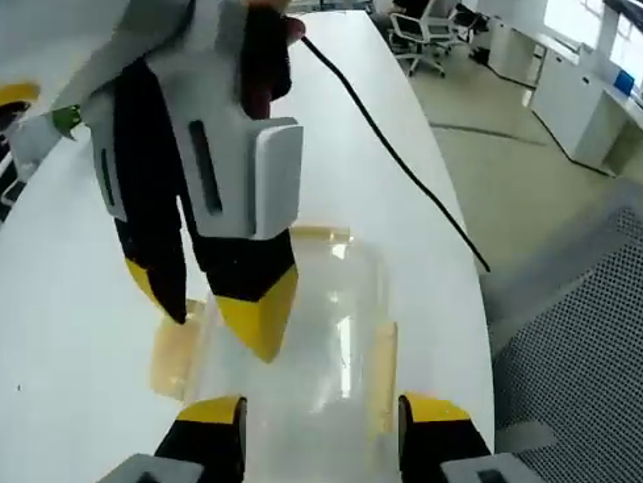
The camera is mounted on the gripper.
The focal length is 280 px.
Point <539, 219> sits 1.218 m from the camera.
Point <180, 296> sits 0.130 m from the camera.
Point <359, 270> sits 0.243 m from the camera.
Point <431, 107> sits 1.862 m from the camera.
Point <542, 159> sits 1.514 m from the camera.
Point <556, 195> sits 1.318 m from the camera.
